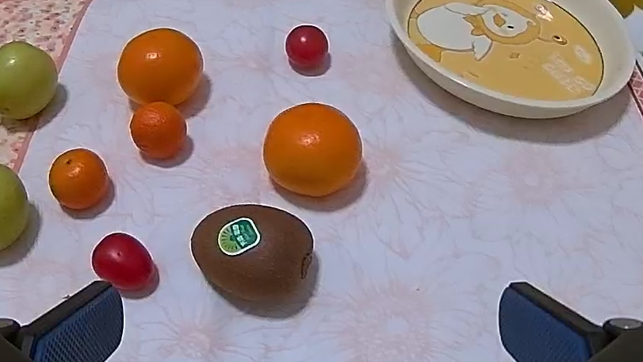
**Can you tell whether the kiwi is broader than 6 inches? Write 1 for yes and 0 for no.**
0

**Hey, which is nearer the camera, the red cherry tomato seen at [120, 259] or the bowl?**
The red cherry tomato

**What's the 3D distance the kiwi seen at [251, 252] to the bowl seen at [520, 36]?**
11.7 inches

